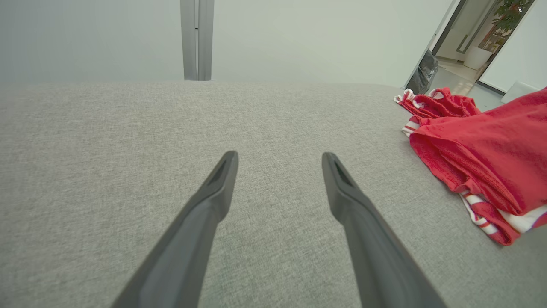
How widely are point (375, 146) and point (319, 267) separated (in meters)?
0.176

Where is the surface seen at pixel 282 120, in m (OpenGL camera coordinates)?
(0.010, 0.031, -0.257)

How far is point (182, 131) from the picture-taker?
203mm

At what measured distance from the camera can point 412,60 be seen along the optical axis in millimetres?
945

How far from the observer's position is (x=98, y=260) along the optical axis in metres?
0.108

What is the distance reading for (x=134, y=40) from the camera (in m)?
0.484

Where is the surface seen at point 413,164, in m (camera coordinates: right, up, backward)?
(0.167, -0.023, -0.246)

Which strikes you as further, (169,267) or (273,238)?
(273,238)

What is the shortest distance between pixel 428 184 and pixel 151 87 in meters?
0.358

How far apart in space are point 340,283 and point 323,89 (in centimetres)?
34.3

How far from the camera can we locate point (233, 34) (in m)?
0.571

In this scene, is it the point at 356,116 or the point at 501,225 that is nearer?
the point at 501,225

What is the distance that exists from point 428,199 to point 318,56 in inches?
25.22

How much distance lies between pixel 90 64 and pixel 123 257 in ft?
1.858

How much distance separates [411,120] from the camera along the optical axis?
0.973 ft

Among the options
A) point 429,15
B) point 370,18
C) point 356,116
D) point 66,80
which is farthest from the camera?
point 429,15

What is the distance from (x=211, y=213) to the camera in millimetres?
72

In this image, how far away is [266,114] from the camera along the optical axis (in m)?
0.262

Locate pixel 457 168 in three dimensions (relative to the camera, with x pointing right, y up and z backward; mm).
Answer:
(210, -26, -231)

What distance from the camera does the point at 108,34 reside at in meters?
0.454

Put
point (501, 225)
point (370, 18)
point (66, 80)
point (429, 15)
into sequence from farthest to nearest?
point (429, 15) > point (370, 18) > point (66, 80) > point (501, 225)

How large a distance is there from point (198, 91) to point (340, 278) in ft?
0.875
